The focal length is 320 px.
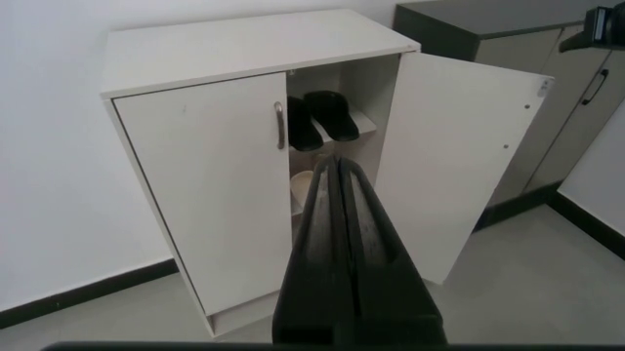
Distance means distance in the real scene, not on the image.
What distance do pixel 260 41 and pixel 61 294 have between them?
94.3cm

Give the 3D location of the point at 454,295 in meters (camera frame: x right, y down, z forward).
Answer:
(0.517, 0.426, 1.155)

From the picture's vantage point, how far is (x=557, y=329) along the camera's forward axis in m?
1.110

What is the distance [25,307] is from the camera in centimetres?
90.4

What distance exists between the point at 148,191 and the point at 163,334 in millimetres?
639

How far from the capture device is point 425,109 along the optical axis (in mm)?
624

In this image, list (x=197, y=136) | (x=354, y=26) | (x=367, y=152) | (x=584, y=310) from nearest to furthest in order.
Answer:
(x=197, y=136) < (x=354, y=26) < (x=367, y=152) < (x=584, y=310)

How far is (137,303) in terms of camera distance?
0.981m

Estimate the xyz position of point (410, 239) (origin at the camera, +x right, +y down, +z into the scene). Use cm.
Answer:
(26.6, 16.4, 86.4)

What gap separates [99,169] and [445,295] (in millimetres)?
1154

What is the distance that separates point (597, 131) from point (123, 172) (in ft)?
5.201

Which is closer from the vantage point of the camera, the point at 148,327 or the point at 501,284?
the point at 148,327

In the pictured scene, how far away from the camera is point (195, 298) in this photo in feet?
2.416

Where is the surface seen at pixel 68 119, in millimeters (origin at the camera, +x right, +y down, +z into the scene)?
(-508, -124, 663)

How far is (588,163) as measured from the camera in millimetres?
1340

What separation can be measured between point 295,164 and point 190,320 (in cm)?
57.0

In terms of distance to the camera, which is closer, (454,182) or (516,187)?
(454,182)

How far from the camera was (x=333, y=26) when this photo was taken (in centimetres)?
63.2

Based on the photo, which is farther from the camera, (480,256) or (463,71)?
(480,256)

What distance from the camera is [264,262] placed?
0.776 metres

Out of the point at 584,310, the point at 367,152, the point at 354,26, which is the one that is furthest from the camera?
the point at 584,310

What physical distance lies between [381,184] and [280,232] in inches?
10.63

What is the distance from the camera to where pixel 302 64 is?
0.489 meters
